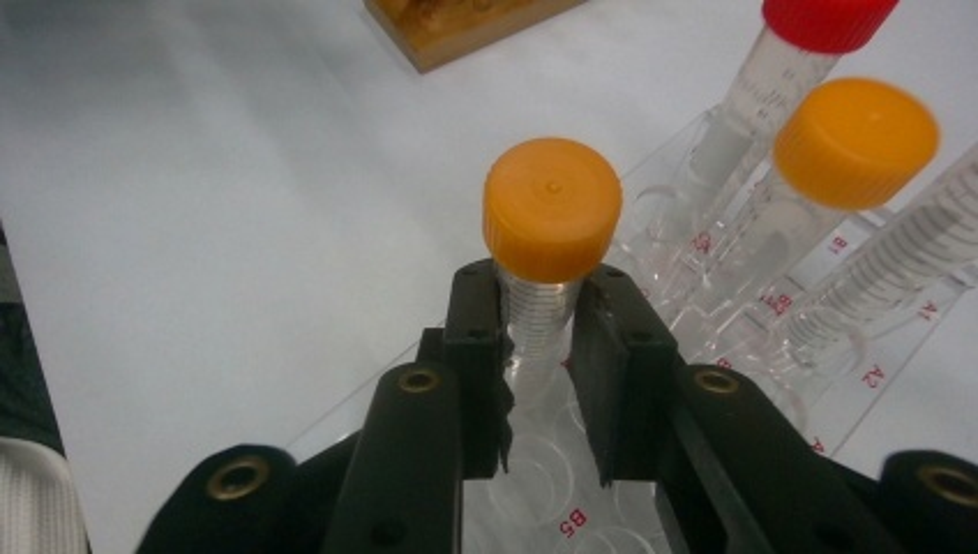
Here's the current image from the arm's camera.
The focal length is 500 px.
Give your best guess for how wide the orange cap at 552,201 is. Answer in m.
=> 0.015 m
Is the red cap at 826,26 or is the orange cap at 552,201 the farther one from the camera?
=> The red cap
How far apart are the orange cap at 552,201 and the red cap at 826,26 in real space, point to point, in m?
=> 0.072 m
